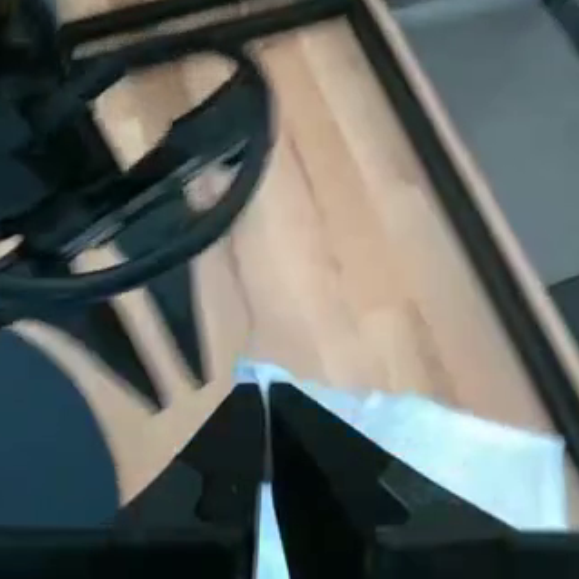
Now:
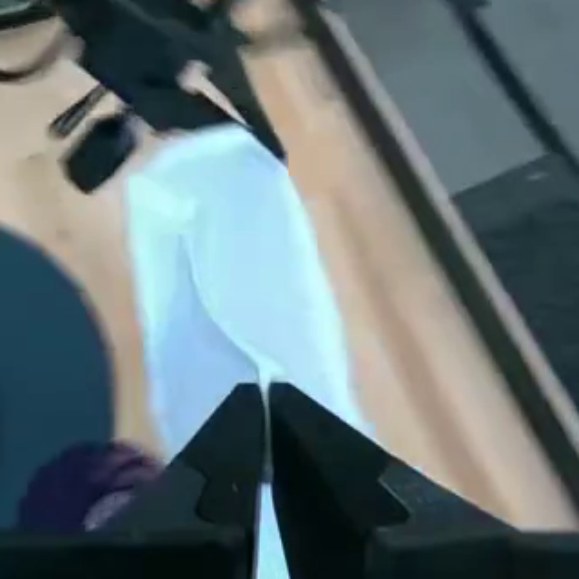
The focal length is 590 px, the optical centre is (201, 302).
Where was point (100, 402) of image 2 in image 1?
hidden
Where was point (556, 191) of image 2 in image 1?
out of view
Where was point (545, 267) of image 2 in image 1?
out of view
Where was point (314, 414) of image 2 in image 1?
on the gripper
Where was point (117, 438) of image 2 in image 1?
out of view
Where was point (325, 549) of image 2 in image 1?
on the gripper
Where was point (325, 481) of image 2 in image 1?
on the gripper
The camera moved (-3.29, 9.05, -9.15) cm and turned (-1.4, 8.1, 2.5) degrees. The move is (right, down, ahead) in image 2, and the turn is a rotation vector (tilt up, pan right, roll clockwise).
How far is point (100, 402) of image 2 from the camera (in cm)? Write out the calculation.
Match in image 1: hidden, so can't triangulate
Depth by eye ~ 48.8 cm
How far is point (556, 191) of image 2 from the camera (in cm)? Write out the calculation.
Match in image 1: out of view, so can't triangulate
Depth by eye ~ 84.1 cm
